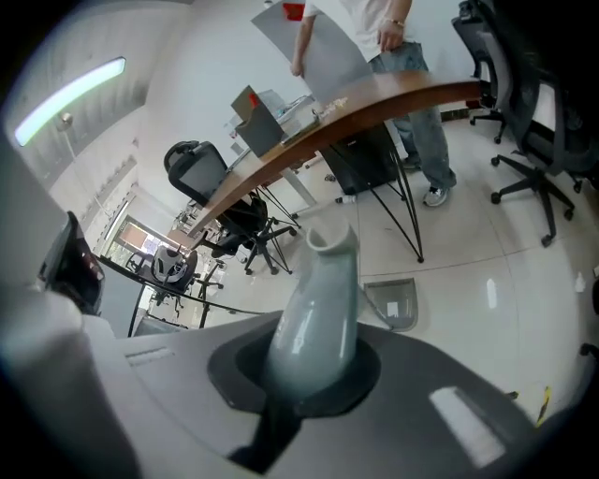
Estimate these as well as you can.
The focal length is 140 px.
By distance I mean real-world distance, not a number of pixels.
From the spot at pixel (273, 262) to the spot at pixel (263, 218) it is 43 cm.
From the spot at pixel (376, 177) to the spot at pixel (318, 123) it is 95 cm.
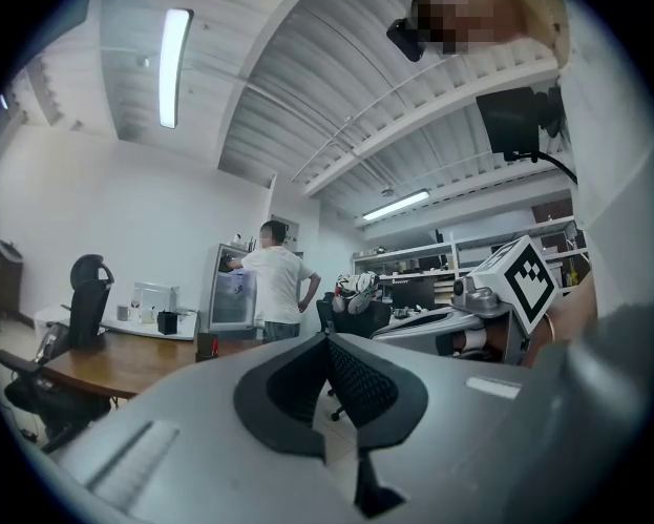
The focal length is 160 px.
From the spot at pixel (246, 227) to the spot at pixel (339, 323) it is 185 cm.
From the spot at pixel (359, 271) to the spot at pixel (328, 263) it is 92 cm.
